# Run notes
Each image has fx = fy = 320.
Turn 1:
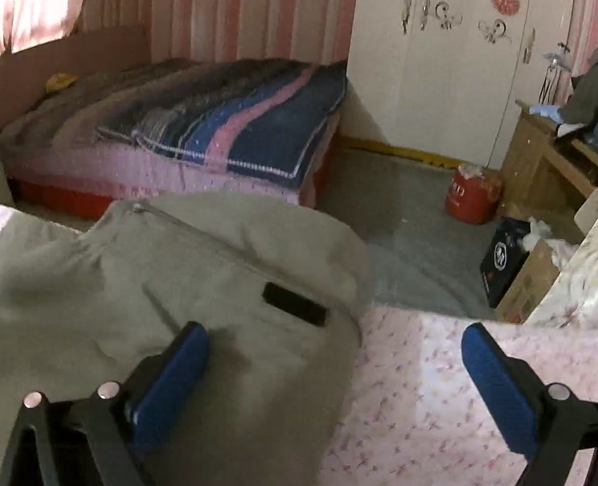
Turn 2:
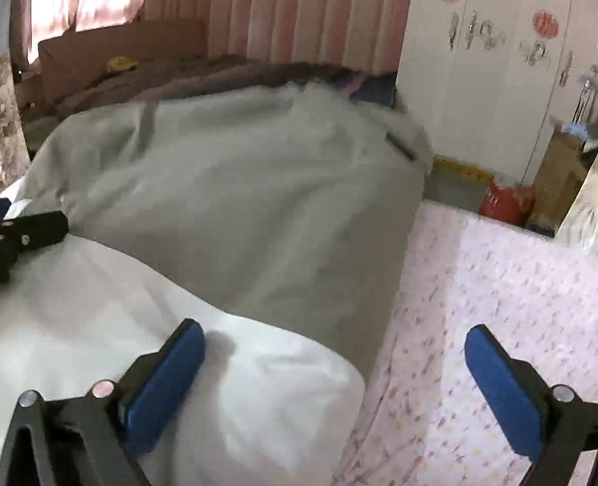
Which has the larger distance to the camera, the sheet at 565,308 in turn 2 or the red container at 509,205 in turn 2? The red container.
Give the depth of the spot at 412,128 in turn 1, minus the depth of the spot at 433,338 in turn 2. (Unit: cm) 193.2 centimeters.
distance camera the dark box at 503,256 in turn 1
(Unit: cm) 111.7 centimeters.
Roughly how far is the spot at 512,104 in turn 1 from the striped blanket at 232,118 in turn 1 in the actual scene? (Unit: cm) 199.9 centimeters.
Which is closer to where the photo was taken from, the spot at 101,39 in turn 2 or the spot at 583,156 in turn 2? The spot at 583,156 in turn 2.
